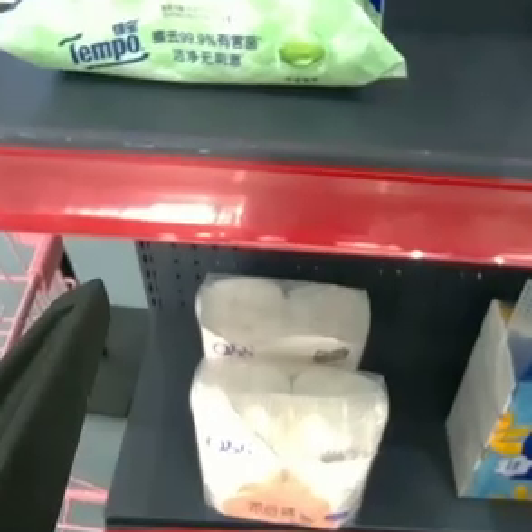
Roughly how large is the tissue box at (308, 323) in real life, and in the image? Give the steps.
True size ≈ 16.8 cm
Edges: (197, 314), (368, 328)
Apparent size = √((368 - 197)² + (328 - 314)²) = 172 px
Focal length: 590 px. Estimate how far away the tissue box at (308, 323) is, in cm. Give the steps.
Depth = focal length · true size / apparent size = 590 · 16.8 / 172 = 57.6 cm
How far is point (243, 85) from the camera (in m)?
0.319
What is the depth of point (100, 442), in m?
1.265
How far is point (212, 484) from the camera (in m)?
0.573
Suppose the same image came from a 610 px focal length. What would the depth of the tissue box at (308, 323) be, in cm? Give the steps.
Depth = focal length · true size / apparent size = 610 · 16.8 / 172 = 59.6 cm
